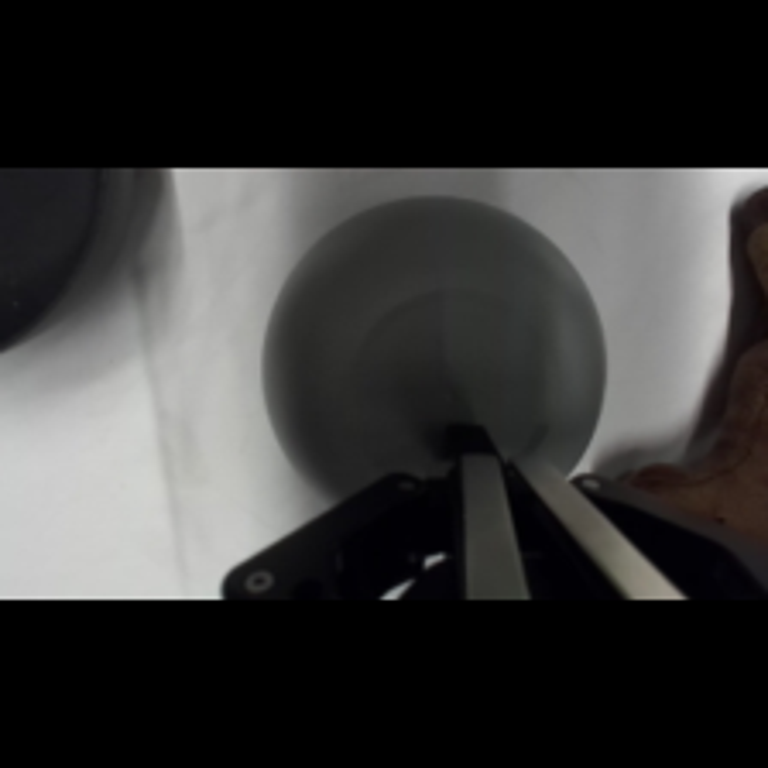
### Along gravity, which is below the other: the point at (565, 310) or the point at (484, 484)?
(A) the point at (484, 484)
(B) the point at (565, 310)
(B) the point at (565, 310)

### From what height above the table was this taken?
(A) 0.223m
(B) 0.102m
(A) 0.223m

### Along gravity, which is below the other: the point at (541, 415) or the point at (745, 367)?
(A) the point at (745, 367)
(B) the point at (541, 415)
(A) the point at (745, 367)

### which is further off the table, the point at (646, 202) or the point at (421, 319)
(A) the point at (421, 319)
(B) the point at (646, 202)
(A) the point at (421, 319)

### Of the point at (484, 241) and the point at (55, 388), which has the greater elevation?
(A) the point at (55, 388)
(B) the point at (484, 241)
(B) the point at (484, 241)

